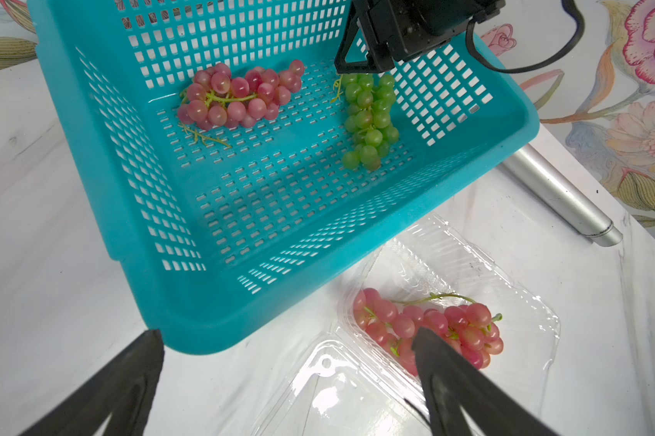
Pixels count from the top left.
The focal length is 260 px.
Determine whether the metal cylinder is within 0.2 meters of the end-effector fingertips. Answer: Nope
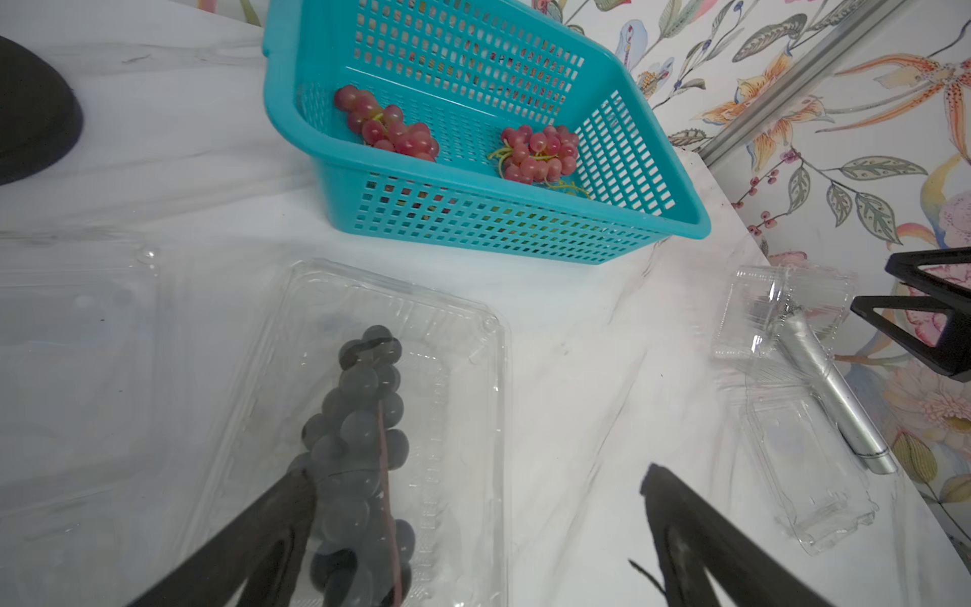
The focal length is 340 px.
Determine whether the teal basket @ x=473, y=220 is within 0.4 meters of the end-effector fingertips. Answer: Yep
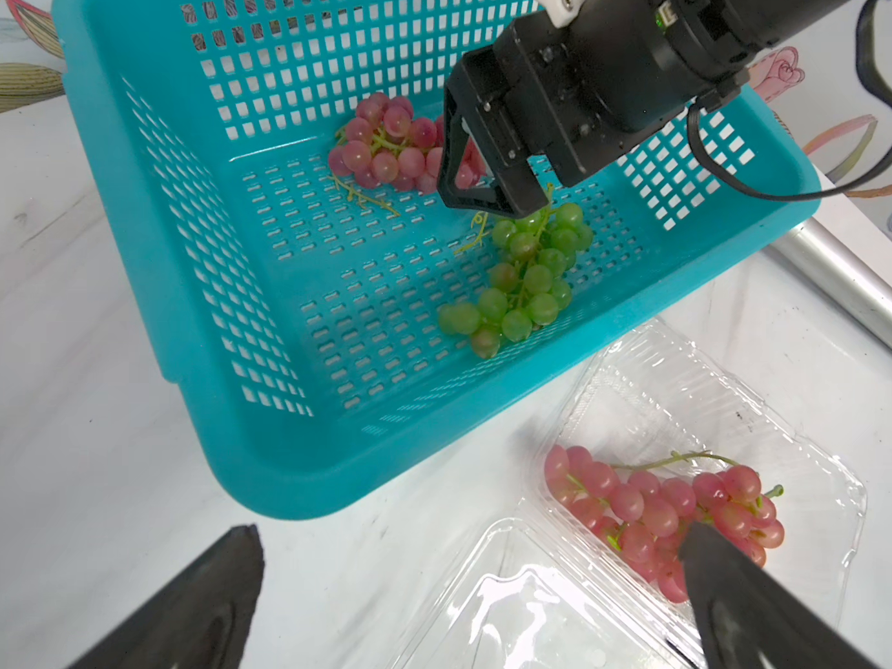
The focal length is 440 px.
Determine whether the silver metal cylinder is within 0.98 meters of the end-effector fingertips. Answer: Yep
